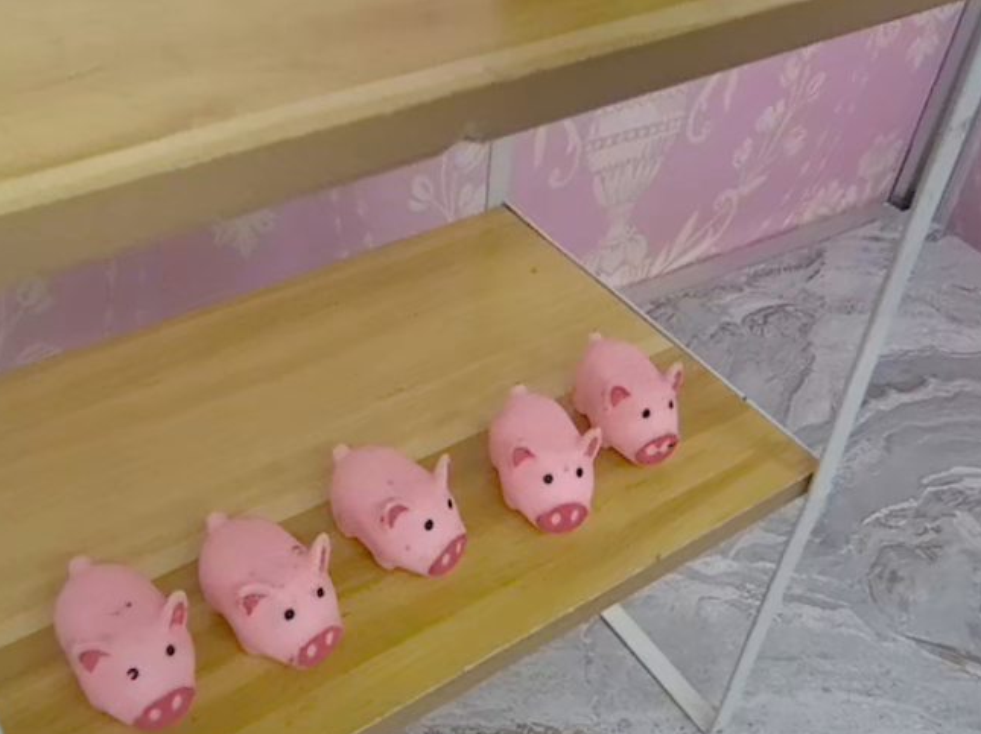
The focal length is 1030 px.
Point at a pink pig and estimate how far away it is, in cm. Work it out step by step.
Location: (125, 632)
Opposite edges: (54, 621), (195, 668)
Span in the image = √((195 - 54)² + (668 - 621)²) = 149 px
True span ≈ 4.0 cm
Distance = focal length · true span / span in the image = 1030 · 4.0 / 149 = 27.7 cm
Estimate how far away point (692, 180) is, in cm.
73.8
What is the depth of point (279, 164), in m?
0.17
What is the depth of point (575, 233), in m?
0.71
